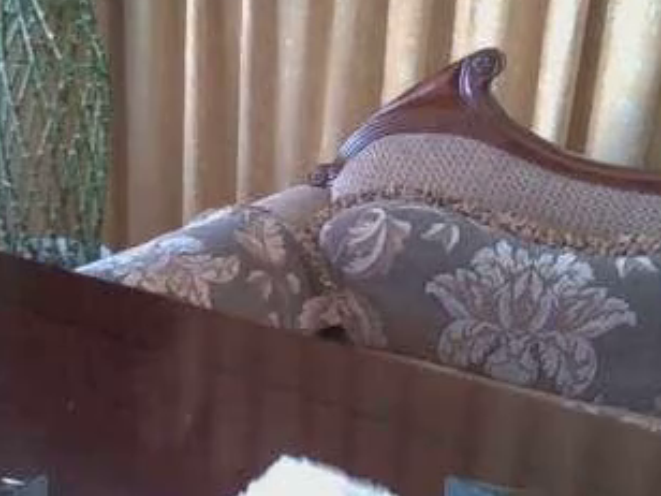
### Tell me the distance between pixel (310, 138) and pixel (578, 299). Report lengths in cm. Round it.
Roughly 127 centimetres.

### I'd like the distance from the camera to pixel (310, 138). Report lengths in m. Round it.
2.50 metres from the camera.

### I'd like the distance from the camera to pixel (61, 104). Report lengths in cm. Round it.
The camera is 193 centimetres from pixel (61, 104).

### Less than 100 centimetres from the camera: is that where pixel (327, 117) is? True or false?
false

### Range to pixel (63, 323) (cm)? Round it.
Depth: 54 centimetres.

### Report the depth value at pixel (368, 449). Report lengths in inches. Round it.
About 16 inches.

